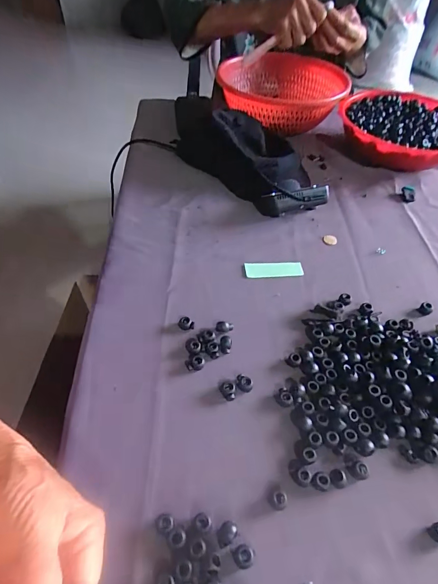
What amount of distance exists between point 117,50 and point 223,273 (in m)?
1.287

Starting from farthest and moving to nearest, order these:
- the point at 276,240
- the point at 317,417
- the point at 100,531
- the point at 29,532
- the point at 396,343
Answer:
the point at 276,240, the point at 396,343, the point at 317,417, the point at 100,531, the point at 29,532

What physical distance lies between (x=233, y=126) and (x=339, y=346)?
0.430m

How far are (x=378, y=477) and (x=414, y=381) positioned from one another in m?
0.102

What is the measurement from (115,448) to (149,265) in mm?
233

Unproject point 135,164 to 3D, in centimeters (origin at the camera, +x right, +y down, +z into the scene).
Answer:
(-15.5, -23.8, 65.5)

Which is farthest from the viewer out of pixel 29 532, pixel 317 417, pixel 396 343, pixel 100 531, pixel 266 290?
pixel 266 290

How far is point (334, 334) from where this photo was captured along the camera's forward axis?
1.333ft

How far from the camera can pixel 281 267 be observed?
485 millimetres

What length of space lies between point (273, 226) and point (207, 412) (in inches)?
11.83

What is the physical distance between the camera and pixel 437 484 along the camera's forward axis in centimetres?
31.5

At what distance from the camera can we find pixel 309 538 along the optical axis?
28.7 centimetres

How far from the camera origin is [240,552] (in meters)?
0.271

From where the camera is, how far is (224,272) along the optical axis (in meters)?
0.465

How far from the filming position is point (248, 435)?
1.119 feet

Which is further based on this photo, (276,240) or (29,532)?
(276,240)

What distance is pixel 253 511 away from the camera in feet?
0.981

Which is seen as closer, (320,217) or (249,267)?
(249,267)

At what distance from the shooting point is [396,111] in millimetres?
645

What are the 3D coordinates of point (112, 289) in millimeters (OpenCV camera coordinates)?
(-133, -3, 437)

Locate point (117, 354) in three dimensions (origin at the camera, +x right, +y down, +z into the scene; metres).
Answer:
(-0.111, 0.068, 0.385)

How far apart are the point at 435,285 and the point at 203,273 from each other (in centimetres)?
30.9

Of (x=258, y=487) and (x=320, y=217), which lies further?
(x=320, y=217)
